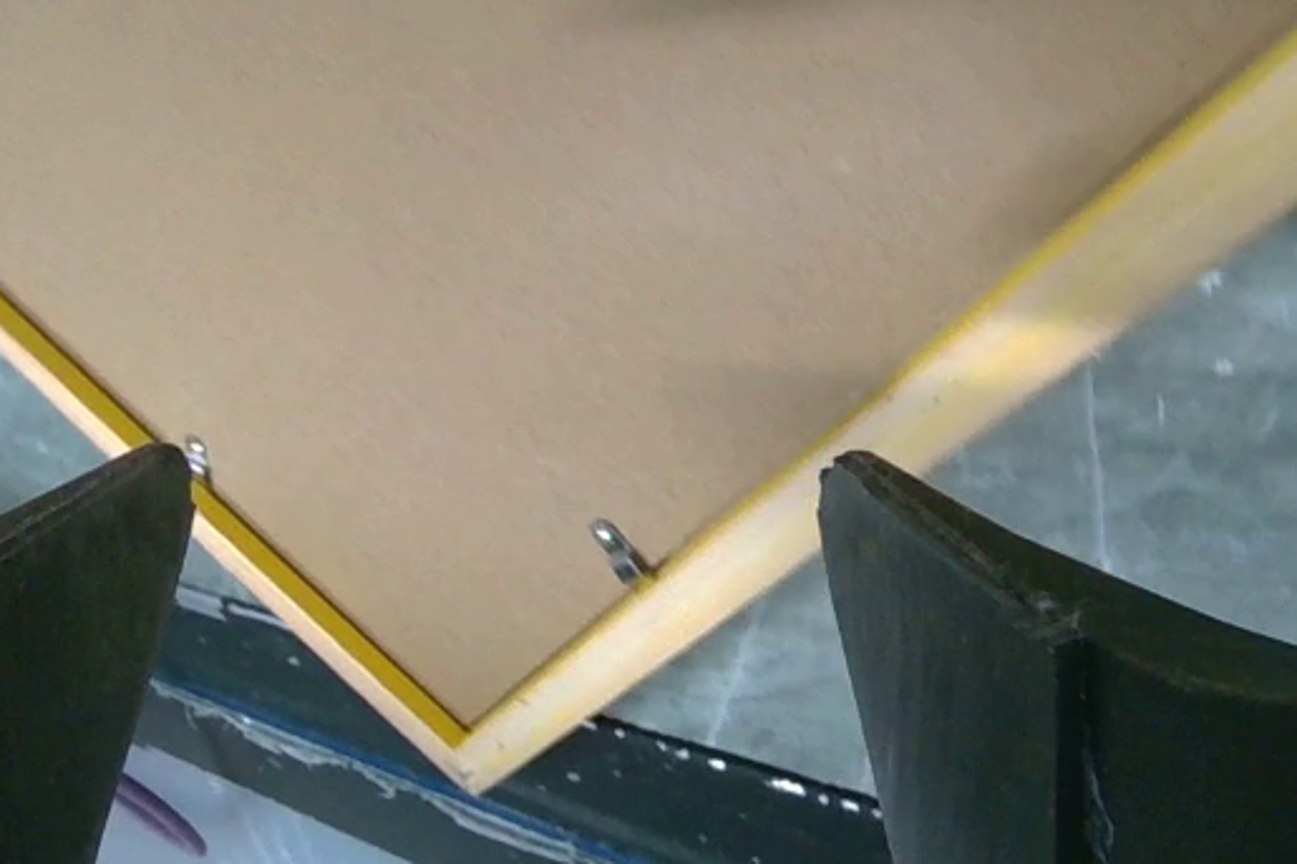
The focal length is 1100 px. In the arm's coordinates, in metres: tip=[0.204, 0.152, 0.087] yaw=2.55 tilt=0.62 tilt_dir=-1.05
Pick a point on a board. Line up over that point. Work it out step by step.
Board: at (469, 56)
Going straight down, the gripper lands at: (732, 238)
Error right in the picture ≈ -0.057 m
Error up in the picture ≈ 0.023 m
Picture right, in the arm's axes = (cos(yaw), sin(yaw)) = (cos(2.55), sin(2.55)) = (-0.830, 0.558)
Picture up, in the arm's axes = (-sin(yaw), cos(yaw)) = (-0.558, -0.830)
Move = error right × picture right + error up × picture up = -0.057 × (-0.830, 0.558) + 0.023 × (-0.558, -0.830) = (0.034, -0.051) m
Target = tip + move = (0.204, 0.152) + (0.034, -0.051) = (0.238, 0.101) m
Distance to move = √(0.034² + (-0.051)²) = 0.061 m
Lined up to begin with (within 0.02 m)? 0.061 ≥ 0.02, so no
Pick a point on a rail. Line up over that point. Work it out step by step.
Rail: at (1172, 207)
Going straight down, the gripper lands at: (732, 238)
Error right in the picture ≈ 0.065 m
Error up in the picture ≈ 0.025 m
Picture right, in the arm's axes = (cos(yaw), sin(yaw)) = (cos(2.55), sin(2.55)) = (-0.830, 0.558)
Picture up, in the arm's axes = (-sin(yaw), cos(yaw)) = (-0.558, -0.830)
Move = error right × picture right + error up × picture up = 0.065 × (-0.830, 0.558) + 0.025 × (-0.558, -0.830) = (-0.068, 0.016) m
Target = tip + move = (0.204, 0.152) + (-0.068, 0.016) = (0.136, 0.168) m
Distance to move = √((-0.068)² + 0.016²) = 0.070 m
Lined up to begin with (within 0.02 m)? 0.070 ≥ 0.02, so no
